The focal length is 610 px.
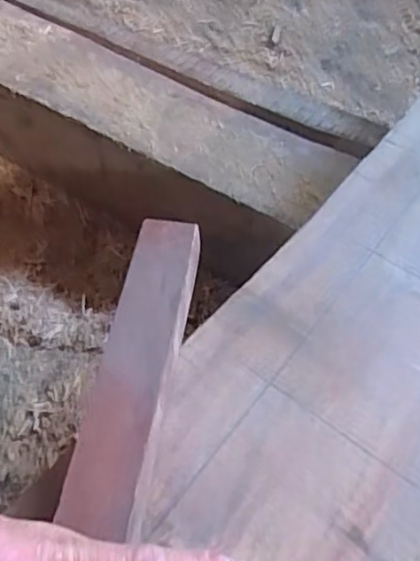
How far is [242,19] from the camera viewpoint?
2.766ft

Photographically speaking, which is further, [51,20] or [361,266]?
[51,20]

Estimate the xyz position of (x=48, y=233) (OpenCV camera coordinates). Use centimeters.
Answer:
(-16.3, -4.8, 61.1)

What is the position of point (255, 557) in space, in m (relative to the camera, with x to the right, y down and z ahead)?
(0.019, 0.113, 0.267)

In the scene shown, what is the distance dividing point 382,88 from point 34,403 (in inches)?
22.24

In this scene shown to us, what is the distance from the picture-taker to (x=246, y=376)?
1.017ft

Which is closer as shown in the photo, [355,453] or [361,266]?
[355,453]

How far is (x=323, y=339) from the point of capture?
0.321 metres

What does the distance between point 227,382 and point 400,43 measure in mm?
672

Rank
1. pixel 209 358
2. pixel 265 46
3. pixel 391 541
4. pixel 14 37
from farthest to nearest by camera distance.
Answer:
pixel 265 46, pixel 14 37, pixel 209 358, pixel 391 541

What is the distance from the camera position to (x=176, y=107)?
0.538m

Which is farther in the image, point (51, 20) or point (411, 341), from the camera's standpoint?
point (51, 20)

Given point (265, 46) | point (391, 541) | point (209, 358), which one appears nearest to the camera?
point (391, 541)

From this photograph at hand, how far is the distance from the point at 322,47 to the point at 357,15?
0.329 ft

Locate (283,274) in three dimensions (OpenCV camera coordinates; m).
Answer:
(0.041, -0.004, 0.341)

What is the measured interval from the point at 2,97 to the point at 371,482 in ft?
1.597

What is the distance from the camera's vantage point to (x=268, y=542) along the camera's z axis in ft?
0.884

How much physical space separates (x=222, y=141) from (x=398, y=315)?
0.805ft

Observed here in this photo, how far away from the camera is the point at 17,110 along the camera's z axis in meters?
0.582

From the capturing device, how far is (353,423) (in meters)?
0.295

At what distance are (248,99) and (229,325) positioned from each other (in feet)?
0.938

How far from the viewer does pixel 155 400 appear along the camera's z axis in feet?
0.901

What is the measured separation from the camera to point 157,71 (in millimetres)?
566
